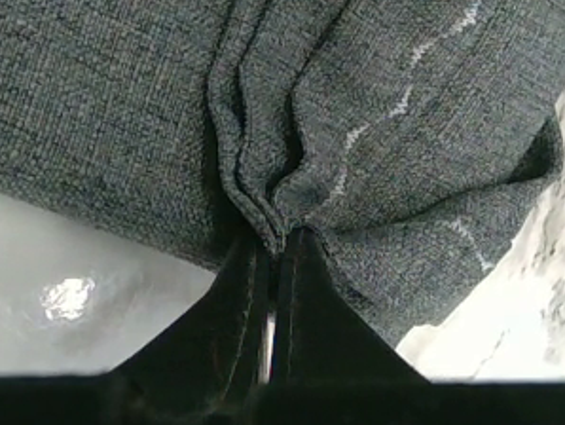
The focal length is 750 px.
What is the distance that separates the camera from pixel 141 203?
0.481 ft

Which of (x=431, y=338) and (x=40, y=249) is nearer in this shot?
(x=40, y=249)

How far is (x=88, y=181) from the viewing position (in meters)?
0.142

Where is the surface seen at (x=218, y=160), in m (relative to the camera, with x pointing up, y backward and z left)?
(0.011, -0.148, 0.012)

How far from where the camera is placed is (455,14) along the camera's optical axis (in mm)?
146

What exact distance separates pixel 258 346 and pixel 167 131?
2.41 inches

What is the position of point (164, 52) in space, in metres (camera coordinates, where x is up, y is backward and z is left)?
(0.030, -0.138, 0.022)

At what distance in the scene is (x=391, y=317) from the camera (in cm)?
16.5

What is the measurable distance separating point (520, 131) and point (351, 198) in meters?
0.042

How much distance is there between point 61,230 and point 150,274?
0.069ft

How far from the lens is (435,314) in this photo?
17.1 centimetres

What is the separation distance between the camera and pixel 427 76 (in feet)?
0.489

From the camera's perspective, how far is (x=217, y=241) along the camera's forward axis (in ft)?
0.510

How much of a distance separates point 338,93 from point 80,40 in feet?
0.162

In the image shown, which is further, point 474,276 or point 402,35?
point 474,276

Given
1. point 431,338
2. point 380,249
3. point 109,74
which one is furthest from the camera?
point 431,338

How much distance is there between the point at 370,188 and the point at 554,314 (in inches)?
3.28

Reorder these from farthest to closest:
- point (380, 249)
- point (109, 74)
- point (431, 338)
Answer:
point (431, 338) → point (380, 249) → point (109, 74)

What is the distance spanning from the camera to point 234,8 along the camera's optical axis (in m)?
0.139

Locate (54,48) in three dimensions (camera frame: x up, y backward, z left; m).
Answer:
(0.029, -0.132, 0.040)

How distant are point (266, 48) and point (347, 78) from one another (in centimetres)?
1.7

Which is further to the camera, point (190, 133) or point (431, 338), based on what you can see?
point (431, 338)

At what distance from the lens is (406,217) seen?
16.2cm
